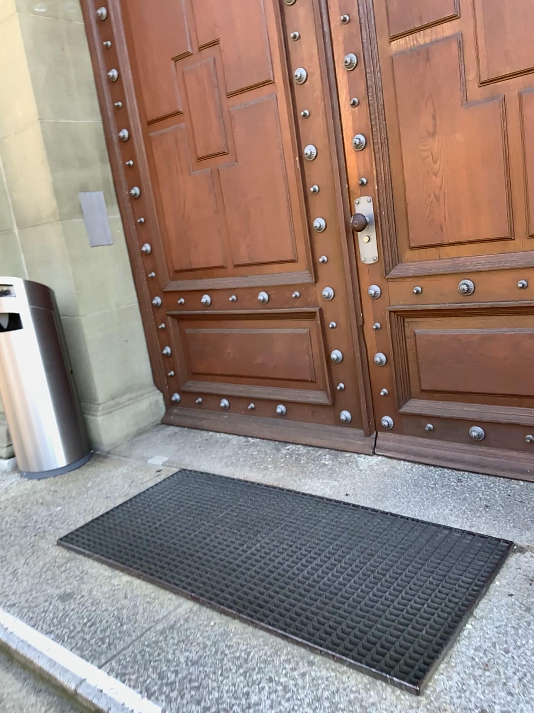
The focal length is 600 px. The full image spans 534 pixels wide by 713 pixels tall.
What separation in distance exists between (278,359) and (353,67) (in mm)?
1354

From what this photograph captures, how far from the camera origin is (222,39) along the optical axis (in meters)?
2.69

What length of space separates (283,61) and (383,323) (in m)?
1.18

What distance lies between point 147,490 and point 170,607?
89 cm

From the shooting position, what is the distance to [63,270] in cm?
323

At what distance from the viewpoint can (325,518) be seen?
86.5 inches

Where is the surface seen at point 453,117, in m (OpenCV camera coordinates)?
(0.67, -0.83, 2.14)

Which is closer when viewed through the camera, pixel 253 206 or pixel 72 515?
pixel 72 515

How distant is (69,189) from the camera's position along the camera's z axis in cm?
320

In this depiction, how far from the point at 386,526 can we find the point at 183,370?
169 cm

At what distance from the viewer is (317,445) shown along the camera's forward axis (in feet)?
9.27

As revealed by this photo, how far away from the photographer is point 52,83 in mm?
3072

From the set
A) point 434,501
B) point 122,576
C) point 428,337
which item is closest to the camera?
point 122,576

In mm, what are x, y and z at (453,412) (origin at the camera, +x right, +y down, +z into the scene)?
(770, 260, 2443)

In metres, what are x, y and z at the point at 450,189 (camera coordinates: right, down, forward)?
(0.69, -0.59, 2.21)

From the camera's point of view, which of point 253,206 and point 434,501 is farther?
point 253,206

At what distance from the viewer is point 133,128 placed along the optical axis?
125 inches

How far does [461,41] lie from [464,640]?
1.89 m

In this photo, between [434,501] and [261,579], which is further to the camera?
[434,501]

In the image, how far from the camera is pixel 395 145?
7.59ft

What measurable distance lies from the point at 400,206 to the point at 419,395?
0.79 metres

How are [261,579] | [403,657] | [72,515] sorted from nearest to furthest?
1. [403,657]
2. [261,579]
3. [72,515]

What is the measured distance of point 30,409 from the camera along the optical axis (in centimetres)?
299
